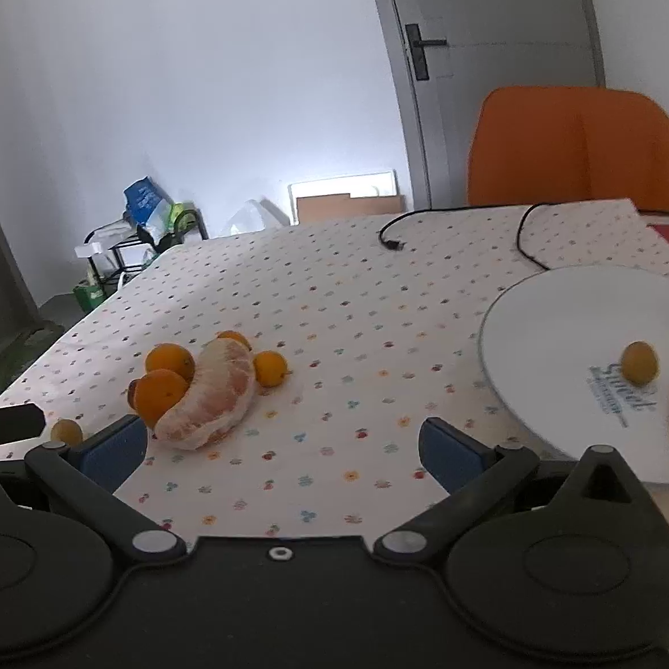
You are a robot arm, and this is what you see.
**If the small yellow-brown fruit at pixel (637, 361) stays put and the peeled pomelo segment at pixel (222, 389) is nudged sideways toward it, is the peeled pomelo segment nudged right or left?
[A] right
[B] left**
A

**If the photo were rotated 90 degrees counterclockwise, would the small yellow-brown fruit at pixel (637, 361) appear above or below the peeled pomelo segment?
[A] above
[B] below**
A

